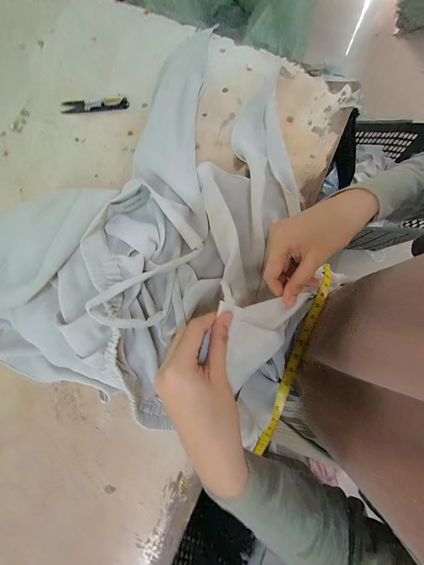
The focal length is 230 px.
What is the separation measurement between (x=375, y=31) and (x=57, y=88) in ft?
5.920

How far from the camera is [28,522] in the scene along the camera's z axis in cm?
25.9

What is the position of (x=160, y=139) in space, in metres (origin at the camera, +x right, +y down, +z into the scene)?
(-0.073, -0.203, 0.331)

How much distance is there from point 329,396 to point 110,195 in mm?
449

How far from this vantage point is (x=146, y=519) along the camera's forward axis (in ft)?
0.864

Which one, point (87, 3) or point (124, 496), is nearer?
point (124, 496)

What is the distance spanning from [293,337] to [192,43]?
517 millimetres

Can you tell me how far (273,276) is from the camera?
23.9 centimetres

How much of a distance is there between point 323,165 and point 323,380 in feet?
1.120

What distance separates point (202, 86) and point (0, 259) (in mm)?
372

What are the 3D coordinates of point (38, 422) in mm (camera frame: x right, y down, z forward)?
(-208, 168, 280)

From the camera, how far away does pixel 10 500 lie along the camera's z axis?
0.264m

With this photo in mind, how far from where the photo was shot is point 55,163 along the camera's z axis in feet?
1.117

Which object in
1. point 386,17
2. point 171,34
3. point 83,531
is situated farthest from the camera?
point 386,17

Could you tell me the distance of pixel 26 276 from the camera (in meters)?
0.271

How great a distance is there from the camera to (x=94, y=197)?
30.0cm

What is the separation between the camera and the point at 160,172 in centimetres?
31.9

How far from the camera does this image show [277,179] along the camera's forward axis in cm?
33.2

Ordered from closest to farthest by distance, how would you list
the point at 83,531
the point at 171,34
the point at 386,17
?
the point at 83,531 → the point at 171,34 → the point at 386,17

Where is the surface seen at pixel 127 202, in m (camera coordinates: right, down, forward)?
(-0.098, -0.093, 0.271)

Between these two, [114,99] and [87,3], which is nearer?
[114,99]

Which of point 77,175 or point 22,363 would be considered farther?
point 77,175

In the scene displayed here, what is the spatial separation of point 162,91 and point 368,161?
0.858 meters
